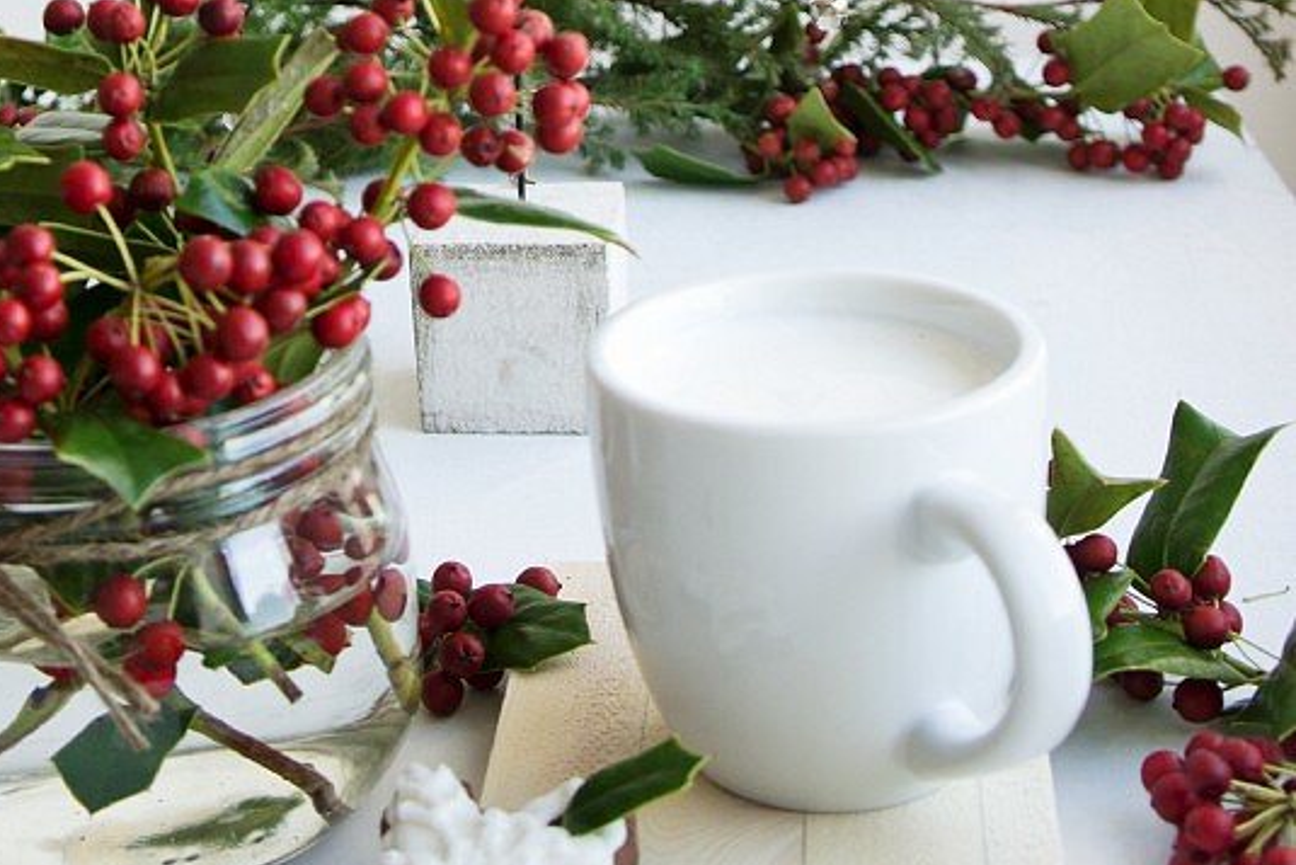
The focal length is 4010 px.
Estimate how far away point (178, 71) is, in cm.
73.1
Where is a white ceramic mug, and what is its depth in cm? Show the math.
Position in the image: (836, 534)
Edges: (725, 284), (948, 774)
Size in pixels = sqrt((948 - 725)^2 + (774 - 284)^2) = 538 px
Real size: about 9.1 cm
Depth = focal length * real size / size in pixels = 4010 * 9.1 / 538 = 67.8 cm
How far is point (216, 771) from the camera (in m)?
0.702
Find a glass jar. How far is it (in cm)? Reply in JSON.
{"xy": [238, 621], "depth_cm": 68.8}
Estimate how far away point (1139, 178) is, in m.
1.210
